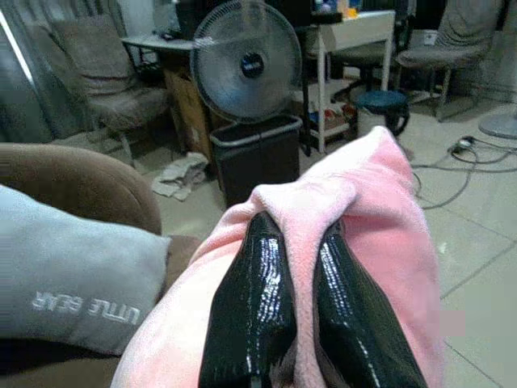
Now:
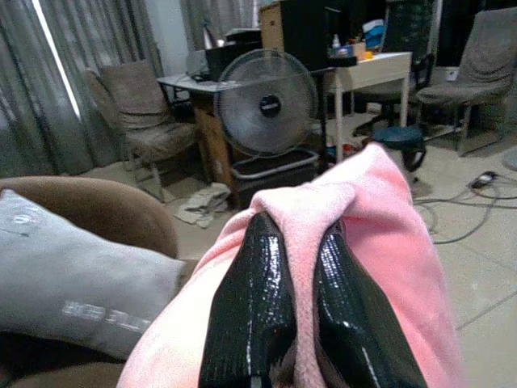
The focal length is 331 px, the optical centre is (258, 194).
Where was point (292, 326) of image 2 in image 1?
on the gripper
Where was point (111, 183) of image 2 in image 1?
[78, 151]
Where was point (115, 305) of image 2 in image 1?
[97, 294]
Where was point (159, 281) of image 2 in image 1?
[146, 262]
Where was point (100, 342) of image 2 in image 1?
[81, 337]
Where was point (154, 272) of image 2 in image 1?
[139, 252]
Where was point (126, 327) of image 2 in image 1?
[112, 318]
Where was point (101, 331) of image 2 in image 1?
[81, 325]
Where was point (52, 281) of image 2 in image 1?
[16, 270]
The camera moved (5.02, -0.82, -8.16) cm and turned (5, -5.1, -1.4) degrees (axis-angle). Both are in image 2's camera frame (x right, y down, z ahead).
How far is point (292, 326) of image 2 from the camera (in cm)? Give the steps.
Match in image 1: it moves with the camera, so can't triangulate
Depth by eye: about 5.9 cm
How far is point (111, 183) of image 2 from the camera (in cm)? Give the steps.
Match in image 1: (78, 151)
Lens distortion: small
Without the rotation = (78, 151) rotated by (-5, 5.1, 1.4) degrees = (116, 178)
Parallax in x = 116 - 111 = 5 px, too small to triangulate
Depth by eye: about 85.2 cm
